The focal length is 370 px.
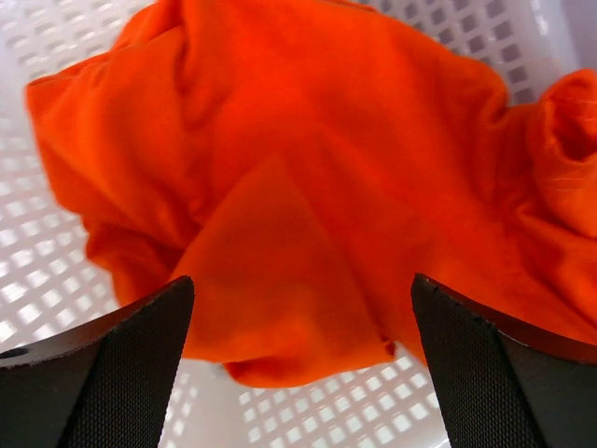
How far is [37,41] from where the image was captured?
19.1 cm

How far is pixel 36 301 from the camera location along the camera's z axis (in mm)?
159

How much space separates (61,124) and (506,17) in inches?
7.83

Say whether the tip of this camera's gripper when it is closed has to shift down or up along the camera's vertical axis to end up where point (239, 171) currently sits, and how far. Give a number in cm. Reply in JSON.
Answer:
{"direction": "up", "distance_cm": 4.7}

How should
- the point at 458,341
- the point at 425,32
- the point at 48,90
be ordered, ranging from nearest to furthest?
the point at 458,341 < the point at 48,90 < the point at 425,32

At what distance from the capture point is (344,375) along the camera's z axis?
210mm

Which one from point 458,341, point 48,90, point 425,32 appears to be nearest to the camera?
point 458,341

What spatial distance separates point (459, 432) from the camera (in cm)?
10.4

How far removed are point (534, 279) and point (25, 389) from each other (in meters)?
0.20

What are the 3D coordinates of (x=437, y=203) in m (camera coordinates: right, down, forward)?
(0.066, -0.013, 0.184)

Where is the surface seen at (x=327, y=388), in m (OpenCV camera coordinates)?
(0.012, 0.091, 0.209)

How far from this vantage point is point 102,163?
0.16 meters

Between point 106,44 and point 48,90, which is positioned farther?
point 106,44

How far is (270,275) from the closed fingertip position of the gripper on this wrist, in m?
0.03

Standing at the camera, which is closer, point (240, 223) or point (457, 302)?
point (457, 302)

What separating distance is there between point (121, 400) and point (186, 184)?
0.11 m

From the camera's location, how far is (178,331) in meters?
0.13

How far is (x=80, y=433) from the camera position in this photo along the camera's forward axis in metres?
0.07

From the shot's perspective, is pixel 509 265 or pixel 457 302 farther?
pixel 509 265

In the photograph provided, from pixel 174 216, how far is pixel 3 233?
72 millimetres

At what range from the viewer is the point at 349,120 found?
181 millimetres

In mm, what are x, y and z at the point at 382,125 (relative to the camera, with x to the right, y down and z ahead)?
(38, -51, 179)

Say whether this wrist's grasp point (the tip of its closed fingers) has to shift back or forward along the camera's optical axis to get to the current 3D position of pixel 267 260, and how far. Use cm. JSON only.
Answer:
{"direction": "forward", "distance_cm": 2.7}

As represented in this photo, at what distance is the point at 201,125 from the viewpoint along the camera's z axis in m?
0.18

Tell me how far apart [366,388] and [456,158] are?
0.13m

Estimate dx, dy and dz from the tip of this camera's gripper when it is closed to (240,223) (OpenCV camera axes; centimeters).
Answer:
(-3.0, -2.1, 2.6)

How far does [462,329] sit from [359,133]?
0.11 meters
